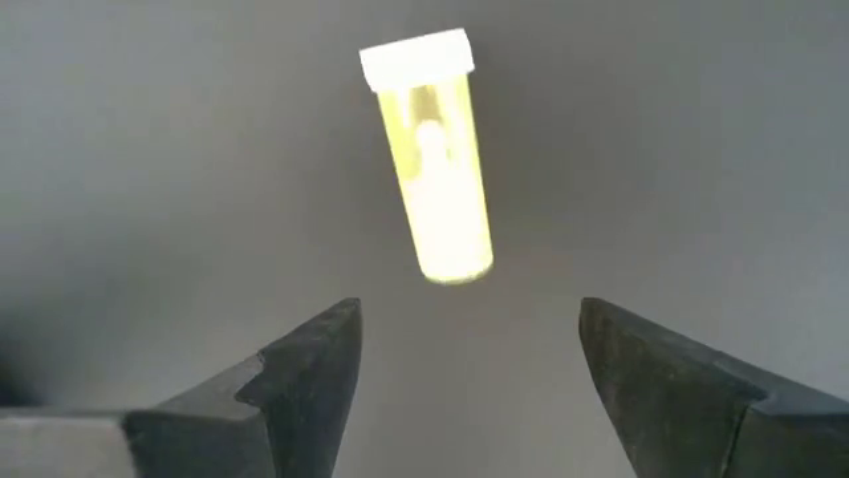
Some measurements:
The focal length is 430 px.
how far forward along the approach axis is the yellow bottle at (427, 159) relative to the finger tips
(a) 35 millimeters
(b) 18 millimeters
(b) 18 millimeters
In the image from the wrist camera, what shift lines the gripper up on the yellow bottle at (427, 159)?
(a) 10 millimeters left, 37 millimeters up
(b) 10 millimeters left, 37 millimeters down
(a) 10 millimeters left, 37 millimeters up
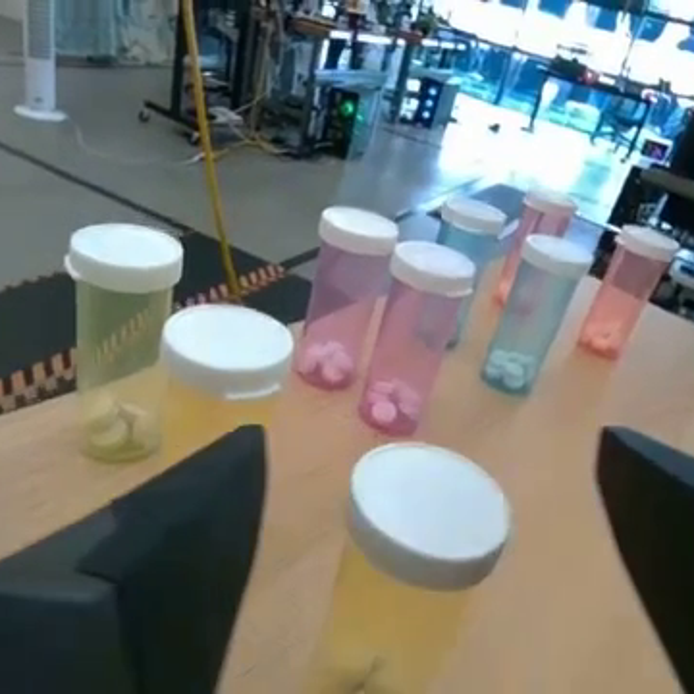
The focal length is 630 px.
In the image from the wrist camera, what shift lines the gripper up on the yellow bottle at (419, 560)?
3 millimeters left, 4 millimeters down.
